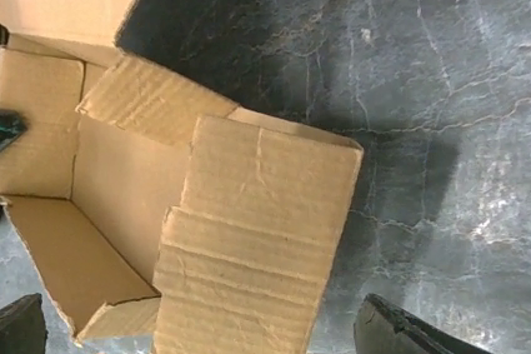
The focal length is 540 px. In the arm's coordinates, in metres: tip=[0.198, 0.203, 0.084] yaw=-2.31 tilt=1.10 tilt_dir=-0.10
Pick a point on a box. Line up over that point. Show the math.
Box: pixel (139, 189)
Where the gripper would land: (261, 294)
Offset right in the image ≈ -0.125 m
Offset up in the image ≈ 0.033 m
Image right, in the arm's axes = (cos(yaw), sin(yaw)) = (cos(-2.31), sin(-2.31)) = (-0.674, -0.739)
Image up, in the arm's axes = (-sin(yaw), cos(yaw)) = (0.739, -0.674)
Move = offset right × image right + offset up × image up = -0.125 × (-0.674, -0.739) + 0.033 × (0.739, -0.674) = (0.109, 0.070) m
Target = tip + move = (0.198, 0.203) + (0.109, 0.070) = (0.307, 0.273) m
Length of the move = √(0.109² + 0.070²) = 0.130 m
Lined up to begin with (within 0.02 m)? 0.130 ≥ 0.02, so no
